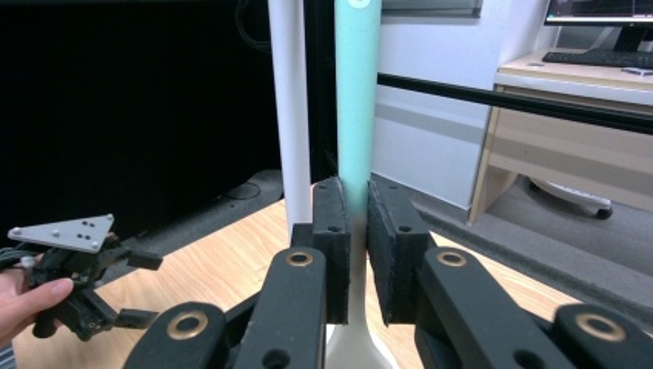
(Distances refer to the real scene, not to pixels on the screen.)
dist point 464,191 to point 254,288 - 1.29 m
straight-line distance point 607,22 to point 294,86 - 1.50 m
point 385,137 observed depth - 1.76 m
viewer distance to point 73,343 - 0.44 m
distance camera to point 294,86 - 0.20 m
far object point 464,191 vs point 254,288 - point 464,191
